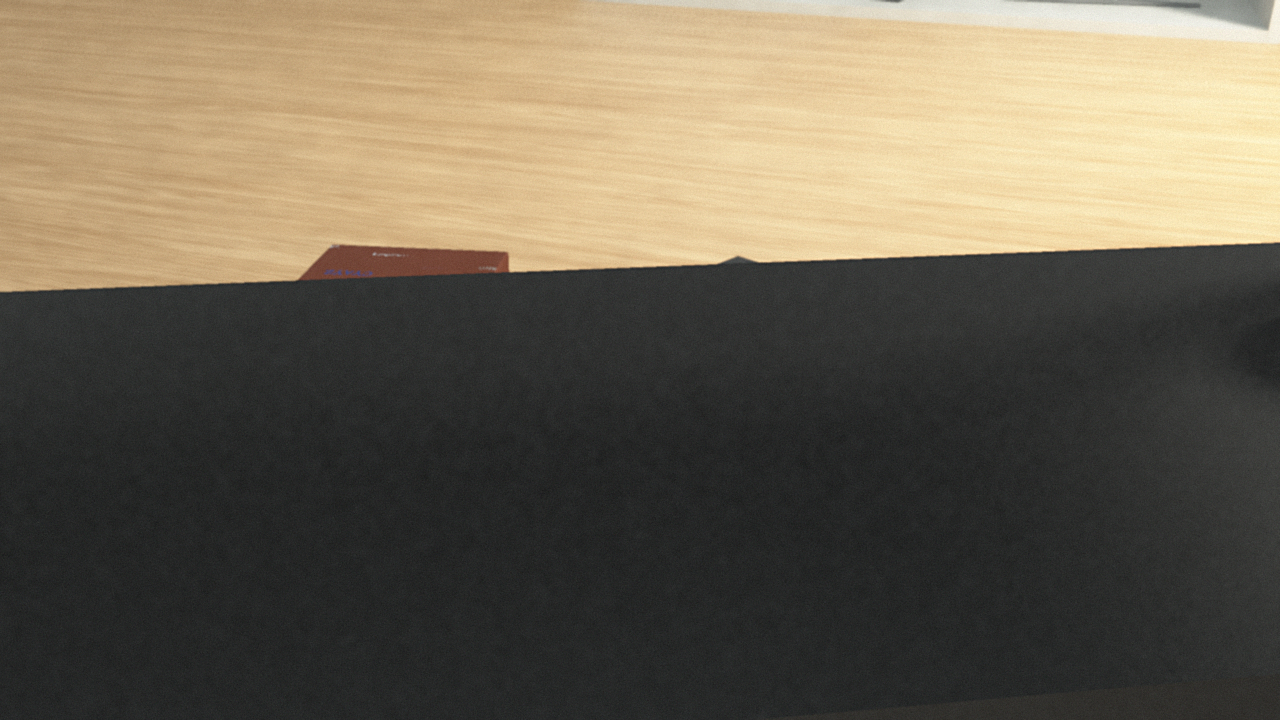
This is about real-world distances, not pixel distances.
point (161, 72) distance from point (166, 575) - 1.182 metres
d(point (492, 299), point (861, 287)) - 0.096 metres
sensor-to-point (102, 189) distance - 0.888 metres
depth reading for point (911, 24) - 1.571 metres
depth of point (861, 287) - 0.322 metres
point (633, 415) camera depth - 0.255 metres
